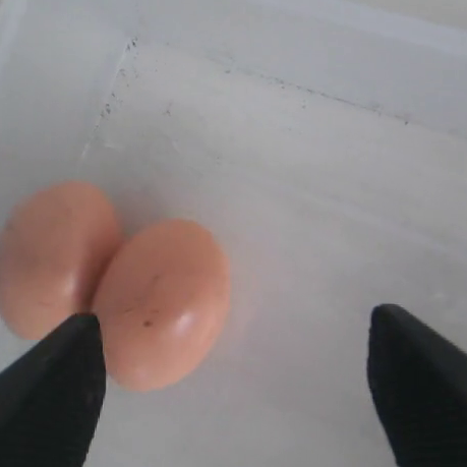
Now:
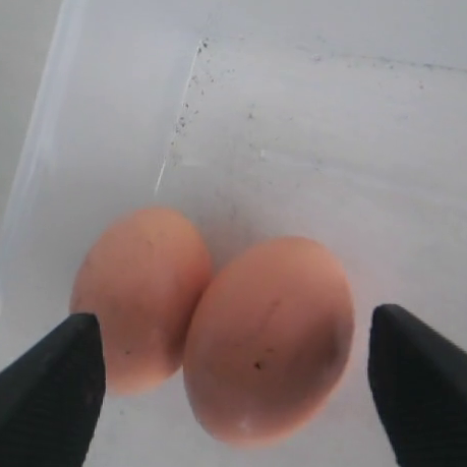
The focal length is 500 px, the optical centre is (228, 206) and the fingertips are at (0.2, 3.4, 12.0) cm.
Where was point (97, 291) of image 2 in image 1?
[19, 252]
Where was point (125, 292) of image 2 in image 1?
[44, 254]
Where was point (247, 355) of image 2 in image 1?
[141, 315]
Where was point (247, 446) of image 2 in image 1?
[142, 388]
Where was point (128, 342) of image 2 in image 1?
[45, 296]
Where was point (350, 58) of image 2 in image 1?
[252, 75]
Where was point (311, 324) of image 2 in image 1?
[193, 293]
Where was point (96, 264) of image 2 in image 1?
[19, 228]
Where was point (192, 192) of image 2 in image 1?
[110, 172]
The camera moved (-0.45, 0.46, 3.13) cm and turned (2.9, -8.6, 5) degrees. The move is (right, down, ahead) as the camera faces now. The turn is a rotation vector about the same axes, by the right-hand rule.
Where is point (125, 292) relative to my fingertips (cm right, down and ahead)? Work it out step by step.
Match in image 1: (44, 254)
Lens distortion: small
Without the rotation = (44, 254) rotated by (-2.9, 8.6, -5) degrees = (130, 289)
Shift in x = 130 − 125 = 5 px, too small to triangulate
Depth by eye ≈ 13.8 cm
Right of the camera = (x − centre x) × depth / focal length = (125 − 228) × 13.8 / 500 = -2.8 cm
Down from the camera = (y − centre y) × depth / focal length = (292 − 206) × 13.8 / 500 = 2.4 cm
Offset = (right, down, depth) − fingertips = (-2.8, 2.4, 13.8) − (0.2, 3.4, 12.0) = (-3.0, -1.0, 1.8) cm
Between the fingers? no
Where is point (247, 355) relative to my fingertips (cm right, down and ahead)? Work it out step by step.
Match in image 1: (141, 315)
Lens distortion: small
Without the rotation = (141, 315) rotated by (-2.9, 8.6, -5) degrees = (227, 344)
Shift in x = 227 − 247 = -20 px
Pixels from centre = 227 − 228 = -1 px
Depth = (focal length × move right − pixels from centre × move ahead) / shift = (500 × (-0.45) − (-1) × 3.13) / (-20) = (-225 − (-3.13)) / (-20) = -221.87 / (-20) = 11.1 cm
Right of the camera = (x − centre x) × depth / focal length = (247 − 228) × 11.1 / 500 = 0.4 cm
Down from the camera = (y − centre y) × depth / focal length = (355 − 206) × 11.1 / 500 = 3.3 cm
Offset = (right, down, depth) − fingertips = (0.4, 3.3, 11.1) − (0.2, 3.4, 12.0) = (0.2, -0.1, -0.9) cm
Between the fingers? yes
